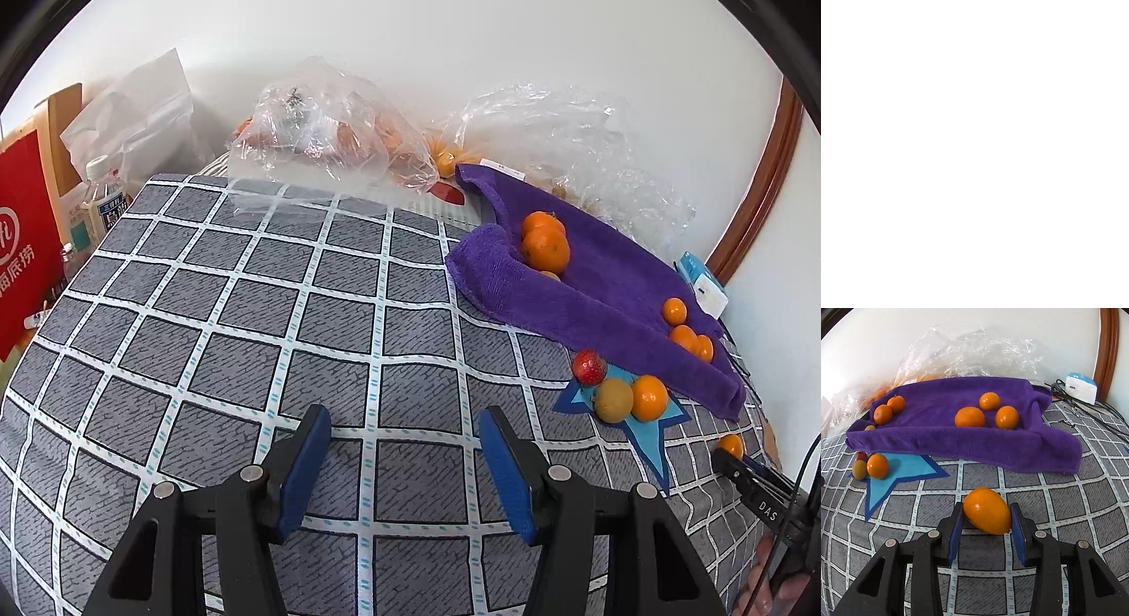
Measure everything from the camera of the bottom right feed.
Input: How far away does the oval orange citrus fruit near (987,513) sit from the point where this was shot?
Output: approx. 95 mm
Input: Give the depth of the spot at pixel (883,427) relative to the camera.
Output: approx. 231 mm
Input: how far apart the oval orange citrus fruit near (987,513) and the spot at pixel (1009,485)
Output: approx. 50 mm
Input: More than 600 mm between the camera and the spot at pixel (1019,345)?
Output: no
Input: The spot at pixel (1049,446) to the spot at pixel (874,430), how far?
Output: approx. 226 mm
